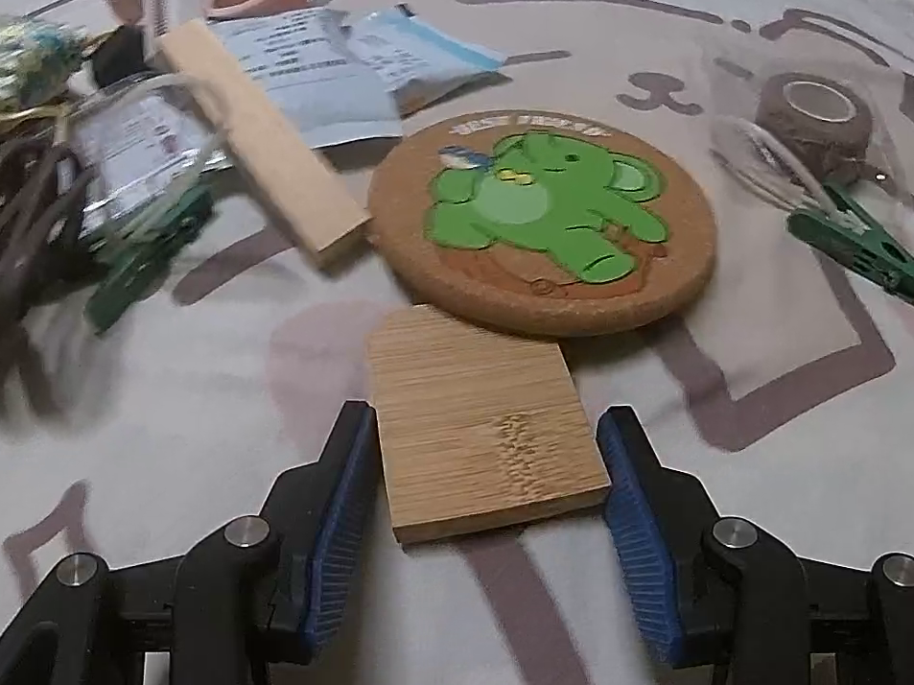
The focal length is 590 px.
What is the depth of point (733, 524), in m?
0.08
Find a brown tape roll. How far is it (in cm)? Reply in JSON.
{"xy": [817, 114], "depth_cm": 18.3}
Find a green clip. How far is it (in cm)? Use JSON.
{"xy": [849, 236], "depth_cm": 16.0}
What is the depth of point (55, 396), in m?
0.11
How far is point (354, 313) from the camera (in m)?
0.14
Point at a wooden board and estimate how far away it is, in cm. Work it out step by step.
Pixel: (486, 439)
Opposite edges: (379, 431), (577, 394)
Size in the image = sqrt((577 - 379)**2 + (431 - 394)**2) = 201 px
Physical size ~ 4.0 cm
Distance from the camera = focal length * physical size / size in the image = 590 * 4.0 / 201 = 11.7 cm
